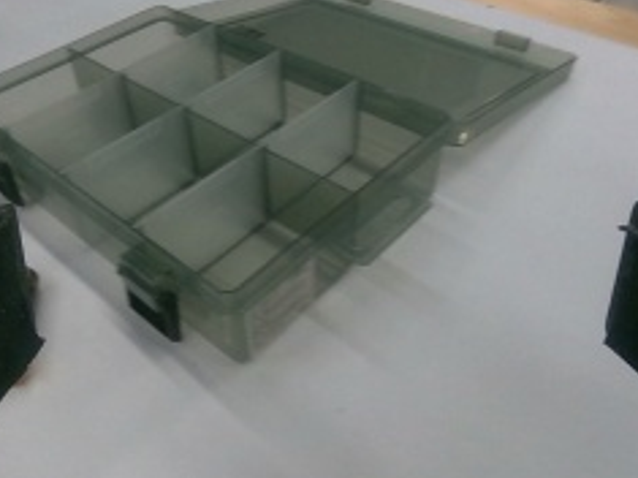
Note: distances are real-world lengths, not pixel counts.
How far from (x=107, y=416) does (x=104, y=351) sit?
27 mm

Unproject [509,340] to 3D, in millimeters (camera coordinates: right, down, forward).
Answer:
(69, 37, 220)

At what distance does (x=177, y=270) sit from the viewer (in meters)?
0.189

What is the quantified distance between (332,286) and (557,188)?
4.76 inches

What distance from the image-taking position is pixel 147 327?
22.1cm

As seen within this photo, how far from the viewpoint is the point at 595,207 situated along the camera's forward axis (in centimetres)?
27.1

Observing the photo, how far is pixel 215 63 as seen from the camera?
1.068 ft

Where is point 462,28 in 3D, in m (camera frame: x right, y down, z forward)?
(0.092, -0.135, 0.386)

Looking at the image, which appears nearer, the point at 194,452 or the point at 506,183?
the point at 194,452

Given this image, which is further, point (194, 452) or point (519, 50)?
point (519, 50)

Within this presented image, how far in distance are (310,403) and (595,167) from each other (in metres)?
0.188

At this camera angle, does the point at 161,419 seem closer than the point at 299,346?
Yes

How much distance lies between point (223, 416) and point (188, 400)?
0.014 metres

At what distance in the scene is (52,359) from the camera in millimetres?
210

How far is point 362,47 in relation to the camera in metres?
0.368

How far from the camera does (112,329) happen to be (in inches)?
8.68

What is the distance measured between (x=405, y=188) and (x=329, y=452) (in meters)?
0.110

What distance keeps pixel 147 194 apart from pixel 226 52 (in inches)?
4.18

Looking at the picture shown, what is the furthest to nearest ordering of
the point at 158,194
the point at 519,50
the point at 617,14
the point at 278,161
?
the point at 617,14 → the point at 519,50 → the point at 158,194 → the point at 278,161

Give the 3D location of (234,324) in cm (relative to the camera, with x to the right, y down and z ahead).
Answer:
(-2.8, 2.8, 19.1)

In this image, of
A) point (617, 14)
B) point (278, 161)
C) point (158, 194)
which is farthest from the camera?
point (617, 14)

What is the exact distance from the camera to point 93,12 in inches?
17.34

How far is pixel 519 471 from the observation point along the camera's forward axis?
18.4 centimetres
